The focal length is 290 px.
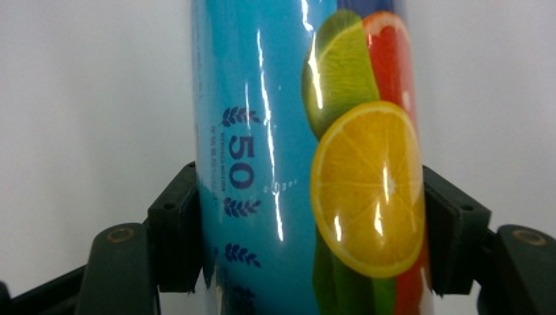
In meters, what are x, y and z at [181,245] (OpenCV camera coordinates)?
(-0.022, 0.020, 0.066)

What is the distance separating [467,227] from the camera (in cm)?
6.3

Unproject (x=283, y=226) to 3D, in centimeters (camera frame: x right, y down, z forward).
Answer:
(0.1, 1.2, 5.0)

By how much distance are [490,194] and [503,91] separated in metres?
0.042

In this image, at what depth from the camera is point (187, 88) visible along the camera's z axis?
4.28 inches

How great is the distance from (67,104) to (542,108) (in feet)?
0.607

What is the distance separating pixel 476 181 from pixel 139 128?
131 millimetres

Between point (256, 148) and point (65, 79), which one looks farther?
point (65, 79)

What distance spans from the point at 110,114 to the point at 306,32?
0.292ft

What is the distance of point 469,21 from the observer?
0.116 meters

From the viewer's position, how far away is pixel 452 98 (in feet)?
0.372

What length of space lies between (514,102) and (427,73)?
3.8 centimetres

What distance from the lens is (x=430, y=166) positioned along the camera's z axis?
0.111m

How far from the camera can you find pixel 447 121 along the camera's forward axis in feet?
0.370

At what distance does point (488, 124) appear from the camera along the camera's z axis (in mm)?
113

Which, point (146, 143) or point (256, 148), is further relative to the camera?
point (146, 143)

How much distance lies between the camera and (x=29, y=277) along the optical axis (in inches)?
3.98

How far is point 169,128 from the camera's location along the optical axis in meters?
0.107

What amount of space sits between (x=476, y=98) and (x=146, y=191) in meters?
0.133

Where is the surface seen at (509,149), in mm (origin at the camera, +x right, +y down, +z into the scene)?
(92, -3, 113)
